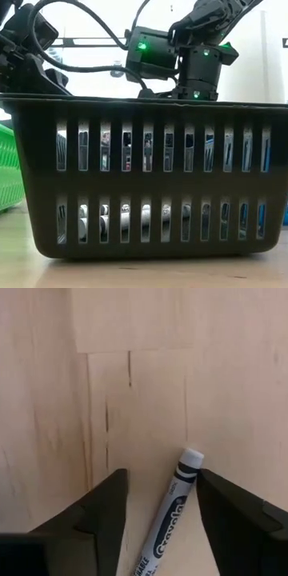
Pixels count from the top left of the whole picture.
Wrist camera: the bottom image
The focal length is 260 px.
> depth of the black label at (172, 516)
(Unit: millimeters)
~102 mm
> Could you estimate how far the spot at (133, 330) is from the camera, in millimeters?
~95 mm
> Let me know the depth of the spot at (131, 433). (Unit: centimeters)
~10.0 cm
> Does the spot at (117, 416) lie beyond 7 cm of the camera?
yes
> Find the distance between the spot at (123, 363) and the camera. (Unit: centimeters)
~9.7 cm
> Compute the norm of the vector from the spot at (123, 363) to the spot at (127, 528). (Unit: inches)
~2.6 in
